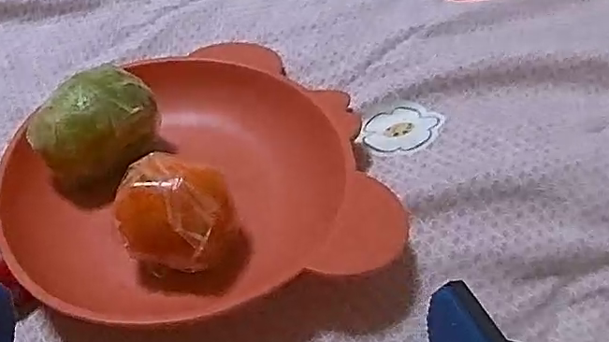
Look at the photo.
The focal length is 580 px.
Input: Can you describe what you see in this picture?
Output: An orange plate with rounded bumps on its edge holds a green and an orange fruit-like item, both wrapped in clear film, on a pale, wrinkled cloth with a white flower on it.
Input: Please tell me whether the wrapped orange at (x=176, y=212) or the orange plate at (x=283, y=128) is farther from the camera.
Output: orange plate
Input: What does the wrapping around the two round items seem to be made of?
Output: Clear plastic film
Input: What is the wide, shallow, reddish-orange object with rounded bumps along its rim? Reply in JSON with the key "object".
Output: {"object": "plate"}
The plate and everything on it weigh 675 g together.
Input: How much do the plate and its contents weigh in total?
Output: Together they weigh 675 g.
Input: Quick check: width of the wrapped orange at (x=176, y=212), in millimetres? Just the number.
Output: 38
